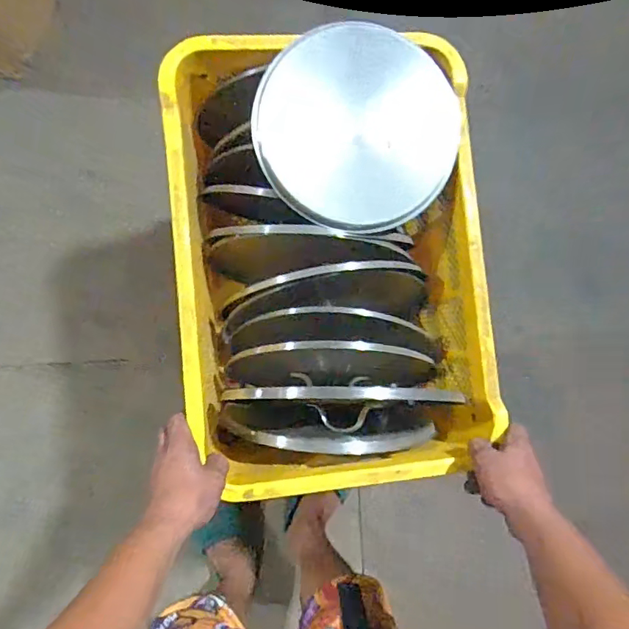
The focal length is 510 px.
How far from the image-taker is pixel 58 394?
126.2 cm

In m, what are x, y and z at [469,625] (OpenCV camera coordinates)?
(0.343, 0.688, 1.133)

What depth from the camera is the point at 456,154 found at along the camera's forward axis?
627 mm

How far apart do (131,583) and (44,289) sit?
1.000 metres

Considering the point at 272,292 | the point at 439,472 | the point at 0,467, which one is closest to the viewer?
the point at 439,472

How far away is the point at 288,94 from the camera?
23.80 inches

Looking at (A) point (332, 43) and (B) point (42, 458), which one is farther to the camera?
(B) point (42, 458)

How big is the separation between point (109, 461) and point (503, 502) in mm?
1098

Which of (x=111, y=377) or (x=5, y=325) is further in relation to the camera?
(x=111, y=377)

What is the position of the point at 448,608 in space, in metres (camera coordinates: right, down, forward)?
(0.302, 0.662, 1.155)

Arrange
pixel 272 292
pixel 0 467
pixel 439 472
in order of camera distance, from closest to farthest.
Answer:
1. pixel 439 472
2. pixel 272 292
3. pixel 0 467

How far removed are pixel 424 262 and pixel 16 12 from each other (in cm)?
99.6

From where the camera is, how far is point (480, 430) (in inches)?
25.28

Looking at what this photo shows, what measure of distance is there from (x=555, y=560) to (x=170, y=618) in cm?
53.7

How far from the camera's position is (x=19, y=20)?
107.4cm

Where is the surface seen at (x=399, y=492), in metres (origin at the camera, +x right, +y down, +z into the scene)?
(0.204, 0.429, 1.233)

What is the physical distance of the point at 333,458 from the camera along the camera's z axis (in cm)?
67.8

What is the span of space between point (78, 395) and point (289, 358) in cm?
78.0

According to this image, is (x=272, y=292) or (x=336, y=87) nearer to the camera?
(x=336, y=87)

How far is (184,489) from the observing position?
484mm

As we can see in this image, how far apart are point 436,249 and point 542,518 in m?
0.391

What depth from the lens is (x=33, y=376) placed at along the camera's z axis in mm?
1230

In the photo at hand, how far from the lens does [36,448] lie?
4.070ft
